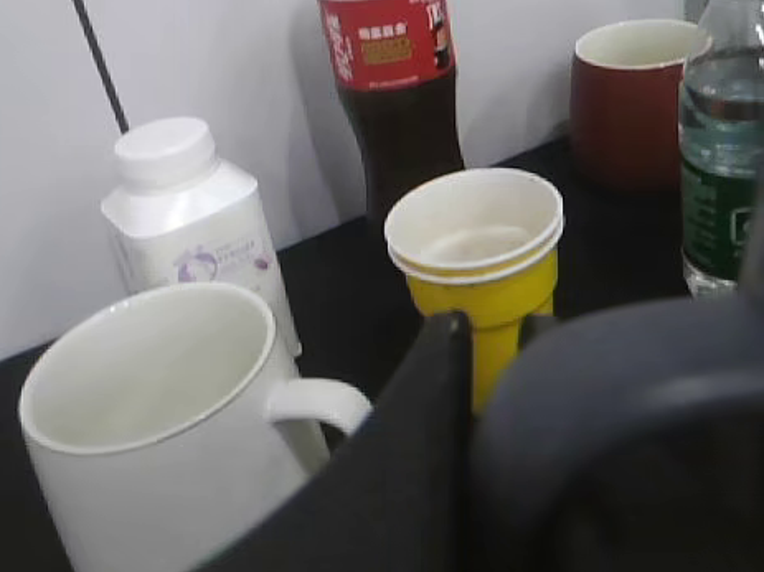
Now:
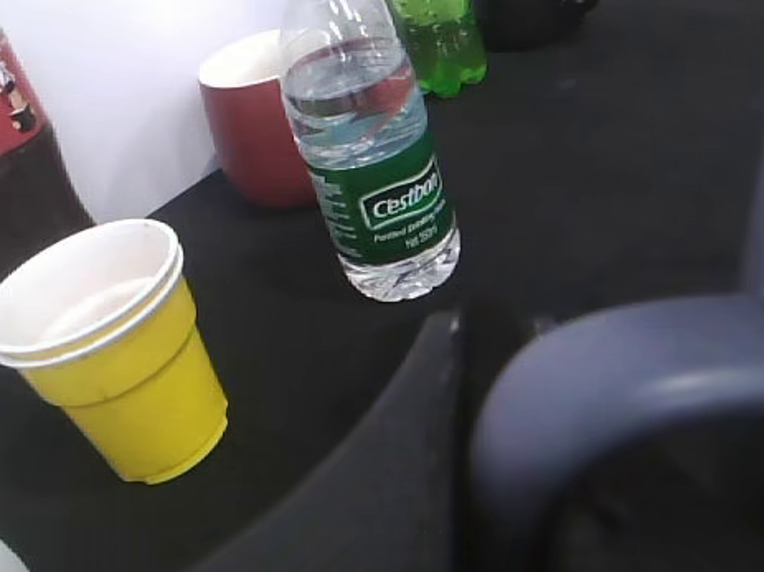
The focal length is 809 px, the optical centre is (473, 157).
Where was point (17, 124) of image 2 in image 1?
[436, 60]
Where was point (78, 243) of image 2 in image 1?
[470, 179]
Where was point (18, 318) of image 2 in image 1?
[413, 231]
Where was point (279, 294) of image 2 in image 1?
[611, 276]
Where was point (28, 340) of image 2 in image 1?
[417, 253]
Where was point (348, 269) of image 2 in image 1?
[691, 275]
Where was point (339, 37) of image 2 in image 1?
[761, 42]
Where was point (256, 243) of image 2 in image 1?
[591, 220]
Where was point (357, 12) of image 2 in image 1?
out of view
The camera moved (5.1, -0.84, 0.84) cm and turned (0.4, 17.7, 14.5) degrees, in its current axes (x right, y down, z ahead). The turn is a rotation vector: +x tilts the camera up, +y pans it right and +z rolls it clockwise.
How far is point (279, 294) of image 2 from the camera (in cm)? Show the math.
Same point in image 1: (611, 276)
Lens distortion: small
With the camera's turn undone = (611, 276) rotated by (-0.4, -17.7, -14.5) degrees = (388, 274)
Shift in x = 388 - 279 = 109 px
Pixels from centre = 388 - 473 = -85 px
Depth = (focal length × move right - pixels from centre × move ahead) / shift = (809 × 5.1 - (-85) × 0.84) / 109 = (4125.9 - (-71.4)) / 109 = 4197.3 / 109 = 38.5 cm
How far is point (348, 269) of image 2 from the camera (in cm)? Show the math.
Same point in image 1: (691, 275)
Lens distortion: small
With the camera's turn undone = (691, 275) rotated by (-0.4, -17.7, -14.5) degrees = (461, 251)
Shift in x = 461 - 348 = 113 px
Pixels from centre = 461 - 473 = -12 px
Depth = (focal length × move right - pixels from centre × move ahead) / shift = (809 × 5.1 - (-12) × 0.84) / 113 = (4125.9 - (-10.08)) / 113 = 4135.98 / 113 = 36.6 cm
